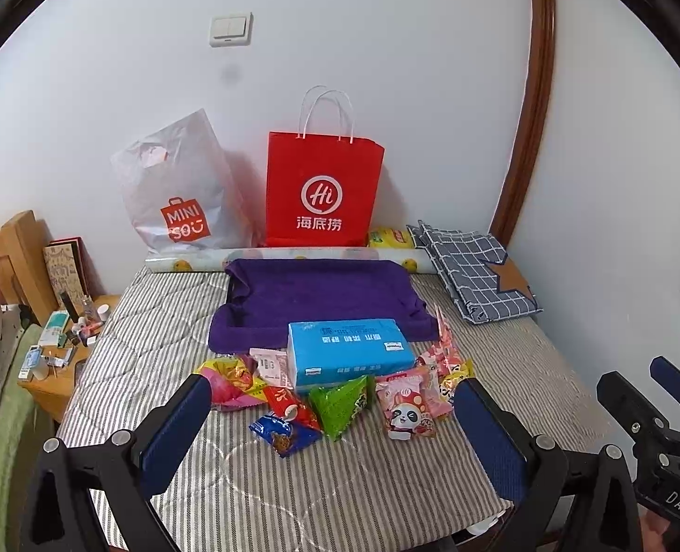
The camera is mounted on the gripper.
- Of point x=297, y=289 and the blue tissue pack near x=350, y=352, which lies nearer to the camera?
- the blue tissue pack near x=350, y=352
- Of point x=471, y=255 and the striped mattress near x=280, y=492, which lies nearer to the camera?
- the striped mattress near x=280, y=492
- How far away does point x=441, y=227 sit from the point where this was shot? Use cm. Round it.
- 80 centimetres
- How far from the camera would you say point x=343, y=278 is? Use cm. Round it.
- 59 centimetres
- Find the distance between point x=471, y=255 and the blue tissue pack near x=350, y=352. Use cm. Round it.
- 50 centimetres
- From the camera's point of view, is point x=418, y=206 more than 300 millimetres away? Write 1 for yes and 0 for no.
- 1
